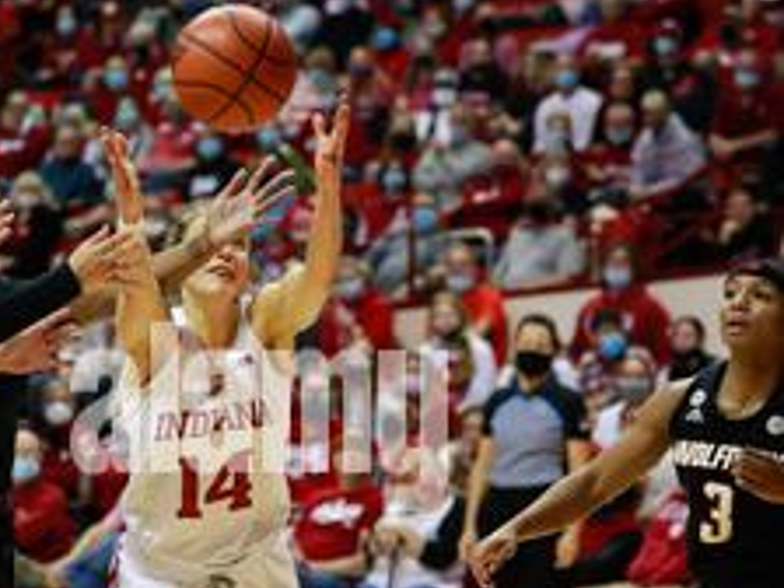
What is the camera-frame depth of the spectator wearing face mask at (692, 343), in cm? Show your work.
Edges: (691, 314), (684, 380)
True size across the view ≈ 32.9 cm
Apparent size = √((691 - 684)² + (380 - 314)²) = 66 px
Focal length ≈ 2570 px
Depth = focal length · true size / apparent size = 2570 · 32.9 / 66 = 1281.1 cm
